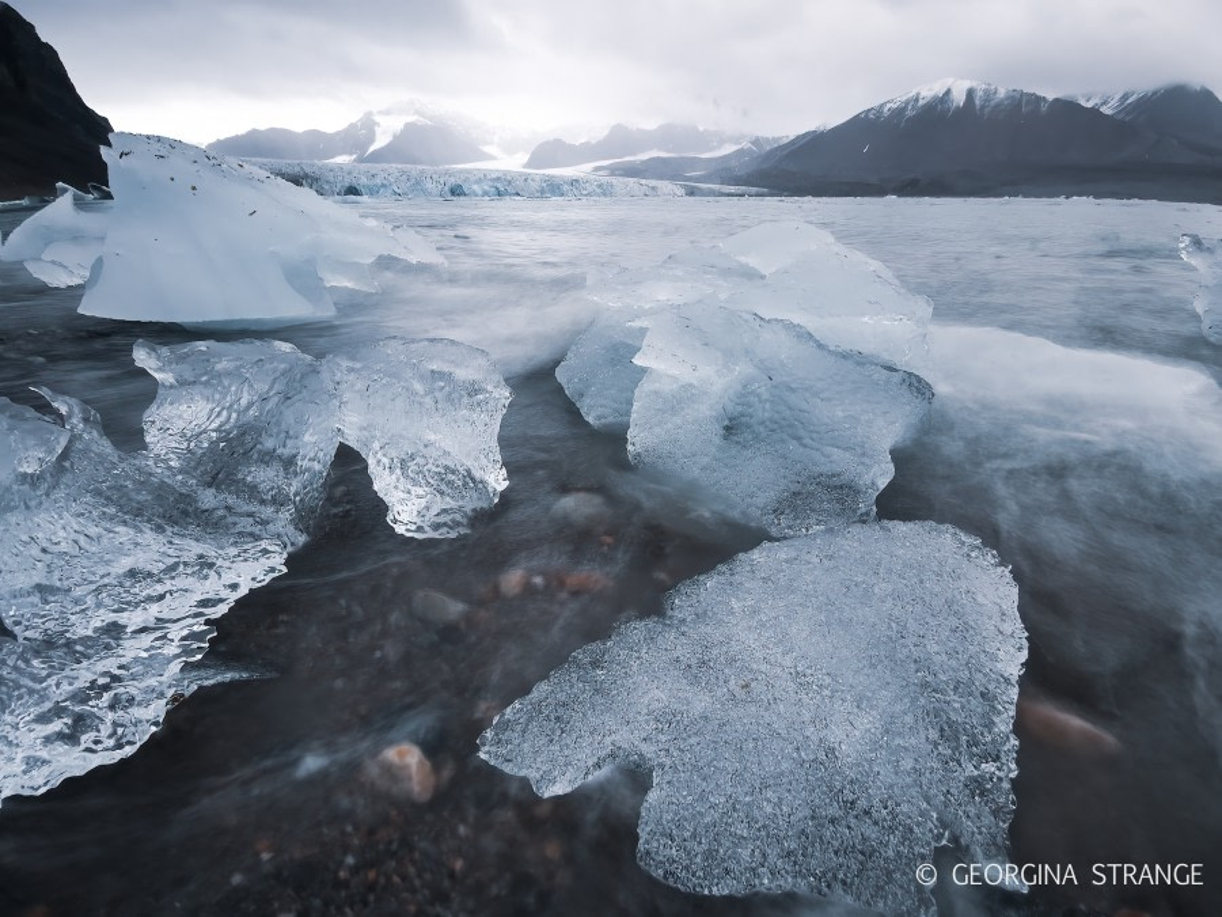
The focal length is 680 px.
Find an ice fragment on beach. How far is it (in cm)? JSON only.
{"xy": [769, 417], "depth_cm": 98.6}
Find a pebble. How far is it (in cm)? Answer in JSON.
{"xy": [1063, 728], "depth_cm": 61.1}
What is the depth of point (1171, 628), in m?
0.72
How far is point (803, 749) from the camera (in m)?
0.57
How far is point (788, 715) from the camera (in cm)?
58.8
